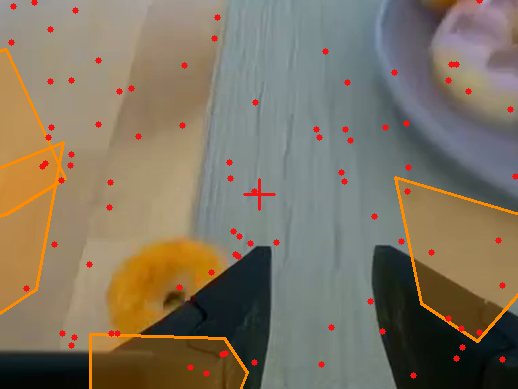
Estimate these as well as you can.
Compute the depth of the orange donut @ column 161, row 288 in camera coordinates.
0.17 metres
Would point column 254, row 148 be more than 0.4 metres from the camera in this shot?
no
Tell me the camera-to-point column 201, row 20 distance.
0.29 metres
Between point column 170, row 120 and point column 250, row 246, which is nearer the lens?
point column 250, row 246
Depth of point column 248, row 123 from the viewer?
0.24 metres
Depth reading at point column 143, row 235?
0.20 metres
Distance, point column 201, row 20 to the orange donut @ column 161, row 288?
0.20 metres
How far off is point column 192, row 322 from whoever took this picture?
0.07 metres
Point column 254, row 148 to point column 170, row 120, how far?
0.05 metres
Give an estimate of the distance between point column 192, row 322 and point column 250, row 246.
0.13 metres
